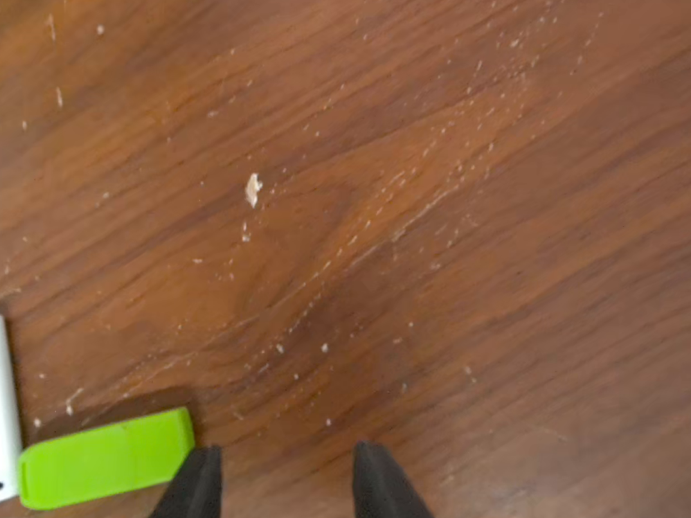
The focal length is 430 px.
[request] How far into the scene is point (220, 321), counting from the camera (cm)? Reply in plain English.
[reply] Roughly 14.4 cm from the viewpoint.
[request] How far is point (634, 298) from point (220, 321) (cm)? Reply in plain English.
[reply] 12.5 cm or so.
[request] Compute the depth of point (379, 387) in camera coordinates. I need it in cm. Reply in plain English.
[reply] Somewhere near 14.0 cm.
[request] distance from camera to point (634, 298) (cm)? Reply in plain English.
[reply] Somewhere near 14.4 cm.
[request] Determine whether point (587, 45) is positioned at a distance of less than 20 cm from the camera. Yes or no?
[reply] Yes.
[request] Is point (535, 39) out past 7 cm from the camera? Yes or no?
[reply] Yes.
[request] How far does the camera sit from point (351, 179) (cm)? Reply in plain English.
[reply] Roughly 15.1 cm.
